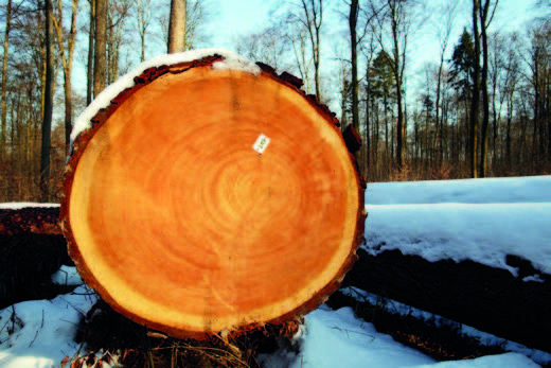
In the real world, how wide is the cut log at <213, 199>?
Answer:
65 centimeters
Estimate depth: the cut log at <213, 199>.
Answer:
85 centimeters
